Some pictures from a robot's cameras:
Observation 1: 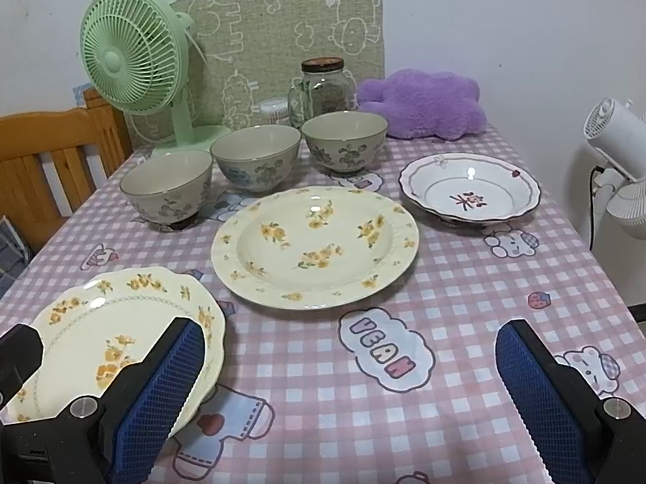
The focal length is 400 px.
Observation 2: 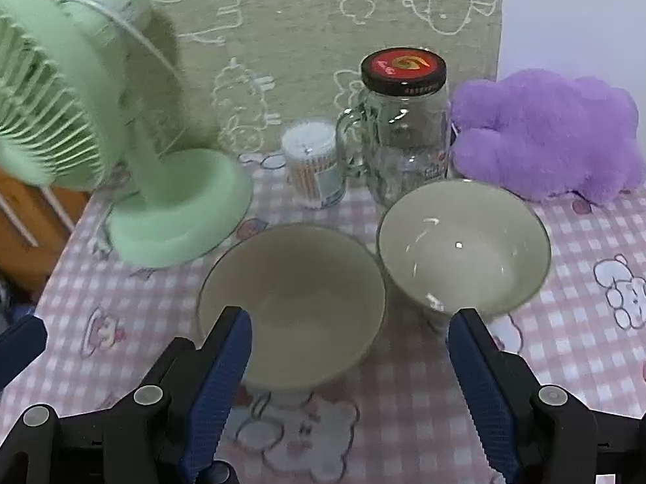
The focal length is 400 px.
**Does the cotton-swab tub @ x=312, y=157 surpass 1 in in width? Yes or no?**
Yes.

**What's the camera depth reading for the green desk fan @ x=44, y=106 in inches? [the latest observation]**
7.4 in.

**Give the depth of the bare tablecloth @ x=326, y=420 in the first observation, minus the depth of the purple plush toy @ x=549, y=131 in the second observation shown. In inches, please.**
-3.5 in.

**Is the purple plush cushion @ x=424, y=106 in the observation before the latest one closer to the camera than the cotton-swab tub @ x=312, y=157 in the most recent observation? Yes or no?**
No.

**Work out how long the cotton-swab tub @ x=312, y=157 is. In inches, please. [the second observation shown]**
3.5 in.

